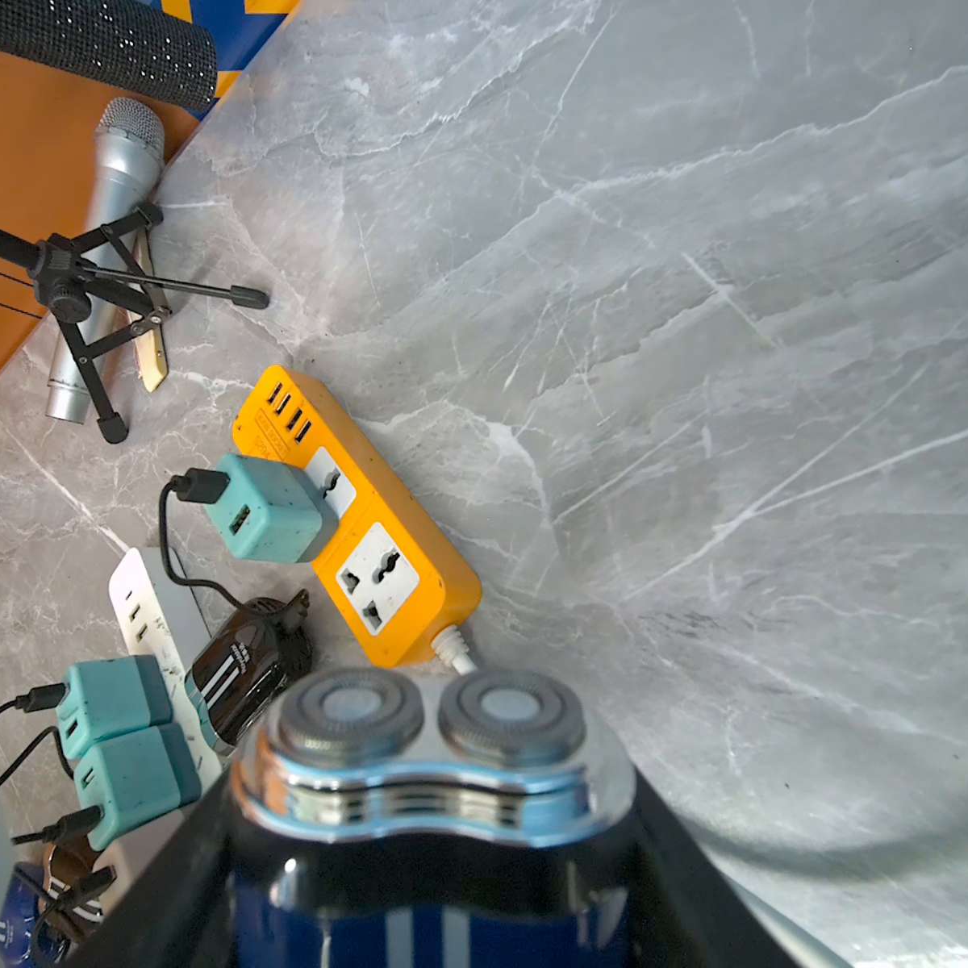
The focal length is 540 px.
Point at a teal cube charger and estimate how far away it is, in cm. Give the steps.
Pixel: (118, 694)
Edge pixels: (92, 660), (120, 734)
Apparent span = sqrt((120 - 92)^2 + (734 - 660)^2) = 79 px
Real span ≈ 4.0 cm
Depth = focal length * real span / apparent span = 540 * 4.0 / 79 = 27.3 cm
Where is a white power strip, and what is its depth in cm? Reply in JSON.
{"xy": [155, 607], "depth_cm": 32.6}
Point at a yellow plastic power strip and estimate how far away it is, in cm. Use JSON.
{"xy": [402, 586], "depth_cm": 22.7}
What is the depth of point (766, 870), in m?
0.18
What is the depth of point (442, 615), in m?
0.22
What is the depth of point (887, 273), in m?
0.18
